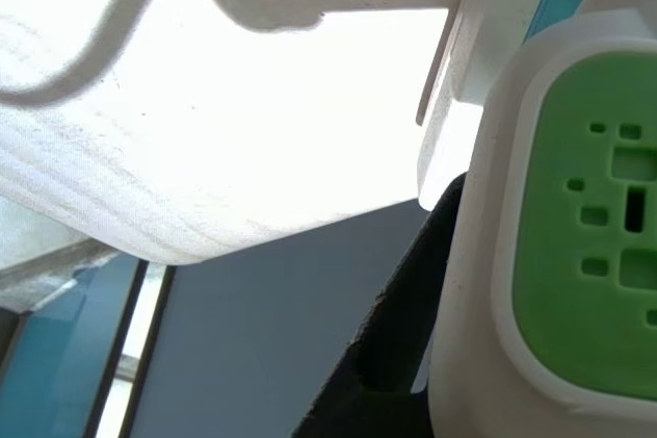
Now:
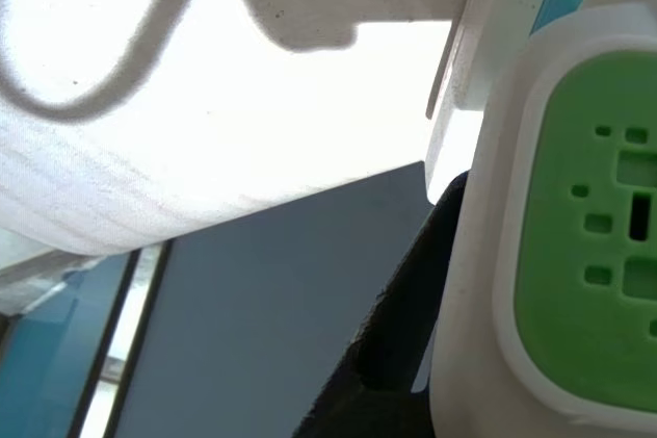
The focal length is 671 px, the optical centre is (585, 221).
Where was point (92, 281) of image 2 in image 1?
[102, 278]
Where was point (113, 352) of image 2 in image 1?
[127, 349]
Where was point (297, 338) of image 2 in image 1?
[312, 334]
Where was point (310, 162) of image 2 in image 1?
[399, 174]
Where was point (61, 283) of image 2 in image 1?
[72, 280]
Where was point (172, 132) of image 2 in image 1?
[275, 147]
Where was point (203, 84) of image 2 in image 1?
[312, 103]
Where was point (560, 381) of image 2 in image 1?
moved
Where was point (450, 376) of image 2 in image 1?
on the gripper
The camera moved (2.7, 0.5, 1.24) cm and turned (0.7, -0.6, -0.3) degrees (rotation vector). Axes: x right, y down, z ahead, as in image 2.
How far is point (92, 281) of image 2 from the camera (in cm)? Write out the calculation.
Same point in image 1: (102, 278)
Lens distortion: too large to triangulate
Estimated depth ≈ 122.5 cm
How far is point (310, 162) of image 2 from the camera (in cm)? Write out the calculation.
Same point in image 1: (399, 174)
Lens distortion: small
Without the rotation = (399, 174) rotated by (-0.7, 0.6, 0.3) degrees = (407, 181)
Disparity in x = 407 - 310 = 97 px
Pixels from centre = 407 - 585 = -178 px
Depth = (focal length × move right - pixels from centre × move ahead) / disparity = (671 × 2.7 - (-178) × 1.24) / 97 = (1811.7 - (-220.72)) / 97 = 2032.42 / 97 = 21.0 cm
